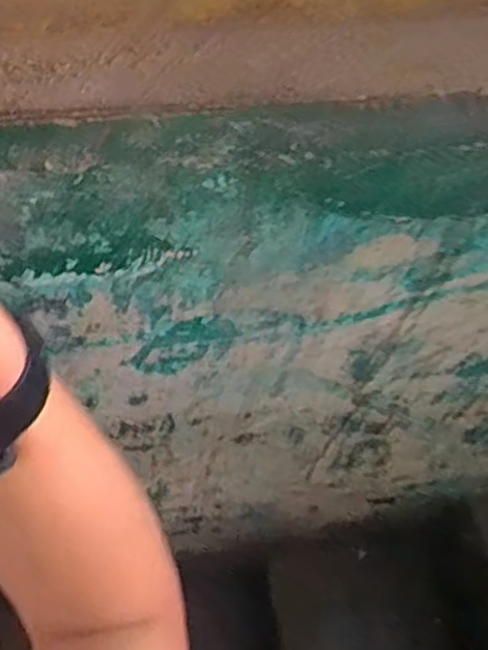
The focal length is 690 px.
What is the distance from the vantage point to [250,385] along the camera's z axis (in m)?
0.63

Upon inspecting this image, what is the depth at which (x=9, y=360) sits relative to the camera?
0.29 metres

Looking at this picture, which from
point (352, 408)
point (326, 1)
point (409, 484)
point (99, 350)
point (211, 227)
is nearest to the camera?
point (326, 1)

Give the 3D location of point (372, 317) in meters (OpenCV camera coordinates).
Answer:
(0.101, -0.007, 0.558)

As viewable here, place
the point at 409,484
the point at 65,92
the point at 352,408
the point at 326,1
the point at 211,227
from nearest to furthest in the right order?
the point at 65,92
the point at 326,1
the point at 211,227
the point at 352,408
the point at 409,484

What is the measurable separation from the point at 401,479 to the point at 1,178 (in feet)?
2.26

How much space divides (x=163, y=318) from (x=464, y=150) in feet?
0.79

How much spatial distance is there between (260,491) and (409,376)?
33.3cm

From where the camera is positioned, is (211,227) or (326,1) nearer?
(326,1)

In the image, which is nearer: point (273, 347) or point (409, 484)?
point (273, 347)

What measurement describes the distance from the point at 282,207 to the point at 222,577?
76.5cm

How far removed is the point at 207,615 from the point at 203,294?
770 mm

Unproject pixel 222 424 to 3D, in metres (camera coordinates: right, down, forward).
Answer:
(-0.023, 0.099, 0.709)

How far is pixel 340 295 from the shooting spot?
0.52 m

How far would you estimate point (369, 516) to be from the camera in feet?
3.70

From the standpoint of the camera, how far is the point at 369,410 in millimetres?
730

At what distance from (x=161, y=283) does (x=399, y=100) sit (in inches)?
7.82

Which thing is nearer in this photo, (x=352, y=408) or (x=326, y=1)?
(x=326, y=1)

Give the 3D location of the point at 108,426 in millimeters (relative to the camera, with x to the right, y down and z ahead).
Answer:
(-129, 95, 657)

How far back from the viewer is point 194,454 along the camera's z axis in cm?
78.5

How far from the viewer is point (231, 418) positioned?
69.8cm

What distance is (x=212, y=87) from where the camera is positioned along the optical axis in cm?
35.7

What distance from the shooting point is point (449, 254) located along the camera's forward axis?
1.622 feet
